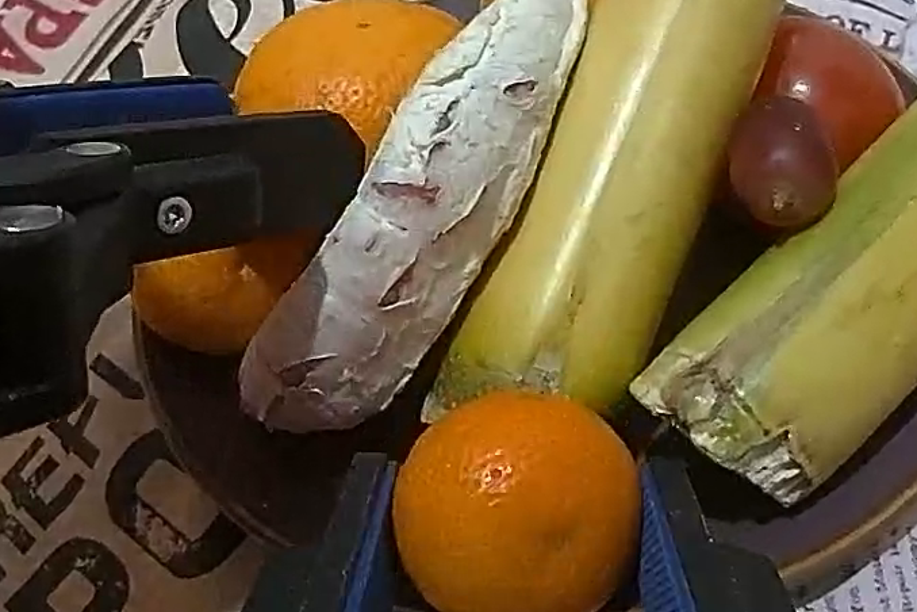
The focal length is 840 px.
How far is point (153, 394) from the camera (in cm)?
15.3
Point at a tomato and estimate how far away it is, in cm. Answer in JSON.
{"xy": [829, 69], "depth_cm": 15.6}
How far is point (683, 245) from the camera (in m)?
0.137
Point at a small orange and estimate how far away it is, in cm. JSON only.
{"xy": [514, 509], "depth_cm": 10.3}
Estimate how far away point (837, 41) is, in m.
0.161
